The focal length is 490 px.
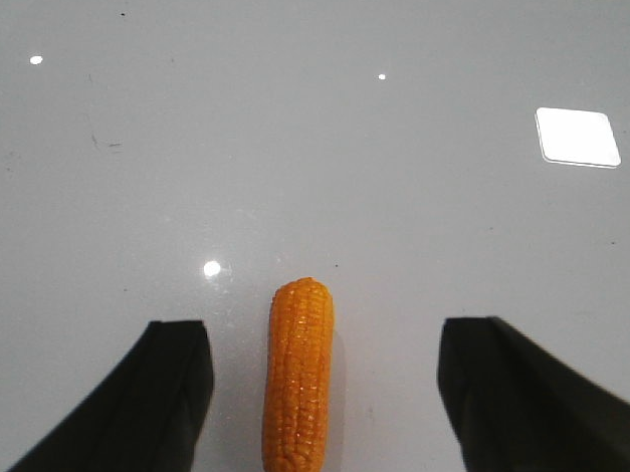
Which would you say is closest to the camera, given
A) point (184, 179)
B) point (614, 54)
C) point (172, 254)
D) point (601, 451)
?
point (601, 451)

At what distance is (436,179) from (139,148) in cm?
27.7

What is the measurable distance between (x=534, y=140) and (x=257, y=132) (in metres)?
0.267

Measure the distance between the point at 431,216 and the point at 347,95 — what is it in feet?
0.554

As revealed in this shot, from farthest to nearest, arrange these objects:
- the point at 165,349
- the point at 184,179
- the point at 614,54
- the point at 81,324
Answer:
the point at 614,54 → the point at 184,179 → the point at 81,324 → the point at 165,349

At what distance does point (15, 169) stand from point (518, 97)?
1.613 feet

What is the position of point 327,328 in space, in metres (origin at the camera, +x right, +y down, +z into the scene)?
(0.008, 0.060, 0.323)

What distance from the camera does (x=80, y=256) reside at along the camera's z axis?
395mm

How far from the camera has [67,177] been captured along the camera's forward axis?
441mm

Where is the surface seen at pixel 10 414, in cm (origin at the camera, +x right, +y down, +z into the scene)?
(-19.7, 11.5, 32.5)

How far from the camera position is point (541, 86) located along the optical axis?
1.718ft

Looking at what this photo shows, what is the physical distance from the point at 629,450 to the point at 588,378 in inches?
12.71

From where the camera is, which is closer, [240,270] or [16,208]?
[240,270]

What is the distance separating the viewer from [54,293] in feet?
1.232

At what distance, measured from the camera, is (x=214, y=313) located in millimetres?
370

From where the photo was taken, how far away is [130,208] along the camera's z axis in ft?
1.387

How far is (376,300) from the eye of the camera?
0.378 meters

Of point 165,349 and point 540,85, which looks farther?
point 540,85

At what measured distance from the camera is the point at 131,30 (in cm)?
56.9

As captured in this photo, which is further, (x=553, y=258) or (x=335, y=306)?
(x=553, y=258)

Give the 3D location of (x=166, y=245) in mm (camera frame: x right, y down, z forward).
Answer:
(-121, 8, 403)

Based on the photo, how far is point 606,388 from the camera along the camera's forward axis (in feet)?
1.130
